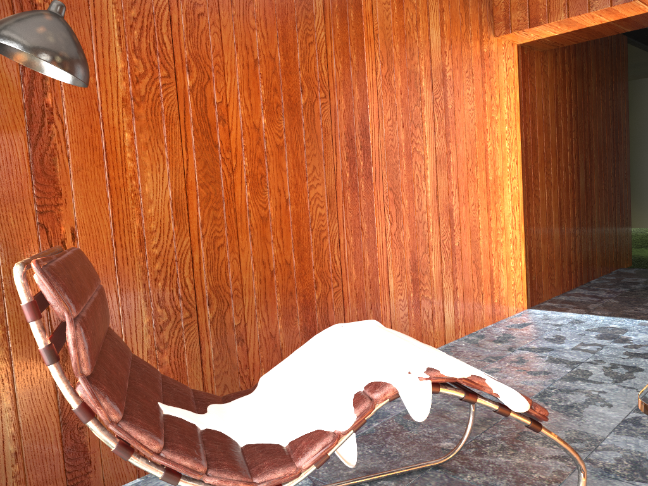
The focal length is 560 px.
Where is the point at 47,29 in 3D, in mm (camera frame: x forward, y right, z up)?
(1360, -670, 518)

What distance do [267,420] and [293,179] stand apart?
4.27ft

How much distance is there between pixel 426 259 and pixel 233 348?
1416 millimetres

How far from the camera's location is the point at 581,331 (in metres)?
3.53

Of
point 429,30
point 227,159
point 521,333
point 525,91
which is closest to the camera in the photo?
point 227,159

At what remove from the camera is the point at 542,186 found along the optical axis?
441cm

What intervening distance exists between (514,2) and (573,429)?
2787 mm

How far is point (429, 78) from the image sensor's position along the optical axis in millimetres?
3287

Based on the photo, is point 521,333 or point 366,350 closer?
point 366,350

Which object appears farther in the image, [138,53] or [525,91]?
[525,91]

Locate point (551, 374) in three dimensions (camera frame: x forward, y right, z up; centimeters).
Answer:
(279, 113, -65)

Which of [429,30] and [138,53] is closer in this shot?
[138,53]

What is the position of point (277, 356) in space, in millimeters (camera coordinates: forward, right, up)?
(2476, -205, -501)

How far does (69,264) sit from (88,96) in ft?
2.76

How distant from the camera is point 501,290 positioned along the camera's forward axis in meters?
3.95

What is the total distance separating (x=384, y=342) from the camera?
155 cm

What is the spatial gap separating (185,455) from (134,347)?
930 millimetres

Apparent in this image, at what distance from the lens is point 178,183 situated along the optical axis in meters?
2.12

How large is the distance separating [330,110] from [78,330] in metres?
1.88

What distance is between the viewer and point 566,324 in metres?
3.70

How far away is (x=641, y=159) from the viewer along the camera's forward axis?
9.91 m

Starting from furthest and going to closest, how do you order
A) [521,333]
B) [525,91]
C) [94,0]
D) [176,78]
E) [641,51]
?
[641,51] → [525,91] → [521,333] → [176,78] → [94,0]

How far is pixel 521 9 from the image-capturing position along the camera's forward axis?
3679 mm
